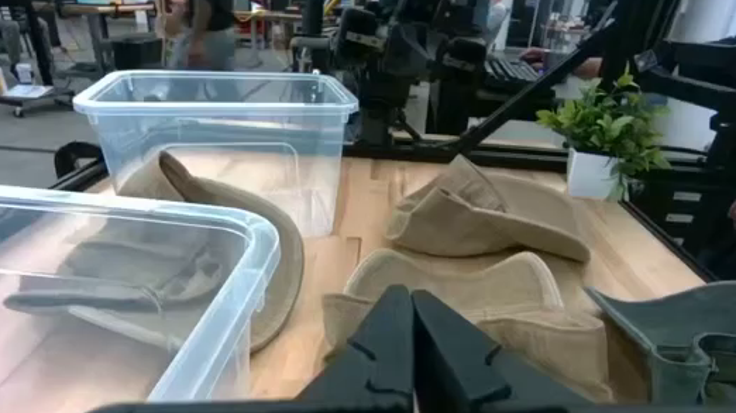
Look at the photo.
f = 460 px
If I'm looking through this camera, how far away is the surface at (564, 395)? -> 5.9 centimeters
Where along the depth axis is the surface at (602, 38), counting from the camera? -> 71.2 centimeters
What's the z-distance of the surface at (677, 367) from the camera? -> 29.8 centimeters
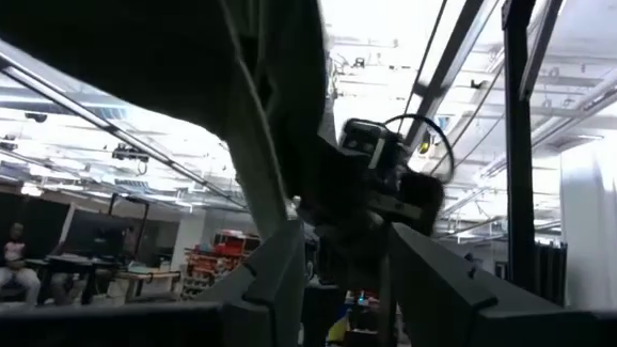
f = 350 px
If I'm looking through this camera, how far away is the surface at (258, 281)? -> 6.7 centimeters
Where along the depth axis is the surface at (82, 179), counting from the camera? -> 497.8 centimeters
What's the z-distance of the surface at (420, 288) from the camera? -> 7.9 centimeters
